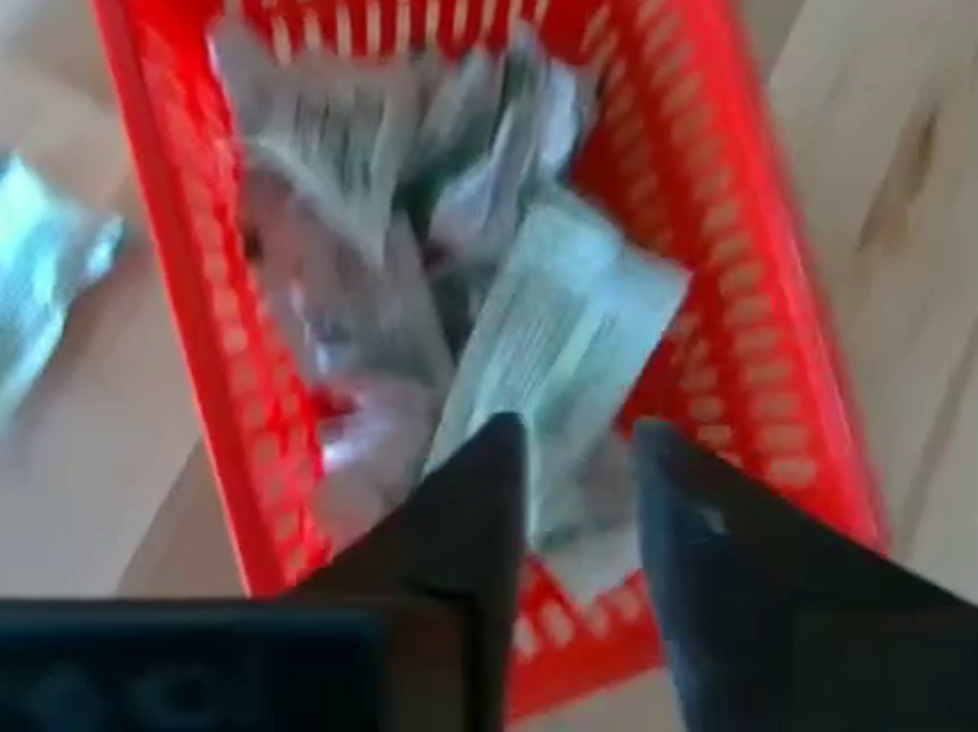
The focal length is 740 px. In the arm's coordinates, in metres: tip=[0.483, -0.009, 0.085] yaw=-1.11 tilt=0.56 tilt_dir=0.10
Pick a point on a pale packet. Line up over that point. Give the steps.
Pale packet: pixel (559, 345)
Going straight down, the gripper lands at: (494, 458)
Error right in the image ≈ 0.007 m
Error up in the image ≈ 0.022 m
Image right, in the arm's axes = (cos(yaw), sin(yaw)) = (cos(-1.11), sin(-1.11)) = (0.445, -0.896)
Image up, in the arm's axes = (-sin(yaw), cos(yaw)) = (0.896, 0.445)
Move = error right · image right + error up · image up = 0.007 · (0.445, -0.896) + 0.022 · (0.896, 0.445) = (0.023, 0.004) m
Target = tip + move = (0.483, -0.009) + (0.023, 0.004) = (0.506, -0.005) m
Distance to move = √(0.023² + 0.004²) = 0.023 m
Lined up before moving (within 0.02 m)? 0.023 ≥ 0.02, so no
